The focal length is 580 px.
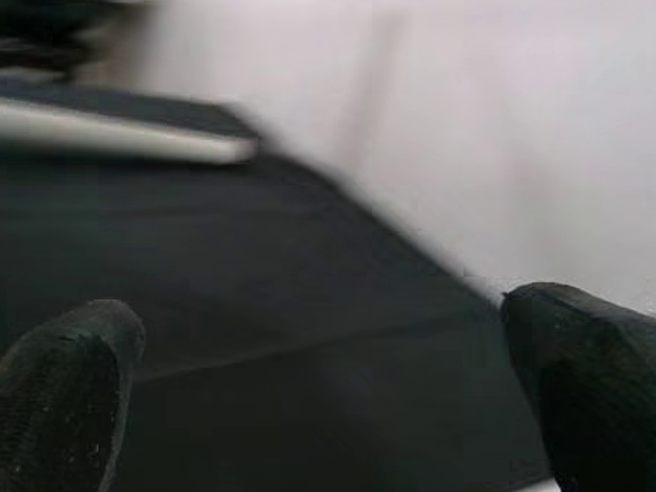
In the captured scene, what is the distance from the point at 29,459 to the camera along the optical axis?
6.0 centimetres

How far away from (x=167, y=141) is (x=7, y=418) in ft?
2.238

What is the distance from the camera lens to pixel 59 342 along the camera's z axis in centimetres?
7.3

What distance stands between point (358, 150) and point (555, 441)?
70.7 cm

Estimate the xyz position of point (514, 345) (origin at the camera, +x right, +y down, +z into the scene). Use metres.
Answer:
(0.030, 0.016, 0.095)

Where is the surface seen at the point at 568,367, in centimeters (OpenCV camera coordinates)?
(3.2, 1.6, 7.8)

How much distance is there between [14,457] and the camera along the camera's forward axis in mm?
58

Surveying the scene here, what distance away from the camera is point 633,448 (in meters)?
0.068

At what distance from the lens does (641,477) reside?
0.067m

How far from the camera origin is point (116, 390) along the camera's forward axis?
0.264 ft

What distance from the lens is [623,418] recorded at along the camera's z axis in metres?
0.069

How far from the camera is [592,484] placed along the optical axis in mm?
74

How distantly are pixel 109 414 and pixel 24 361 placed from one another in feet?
0.048

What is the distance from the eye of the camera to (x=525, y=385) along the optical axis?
0.091 meters

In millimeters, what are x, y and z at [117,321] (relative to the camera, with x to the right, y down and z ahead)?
(-31, 11, 85)

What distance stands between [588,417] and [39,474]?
6.6cm

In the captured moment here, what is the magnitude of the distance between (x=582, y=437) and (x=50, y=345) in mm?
69
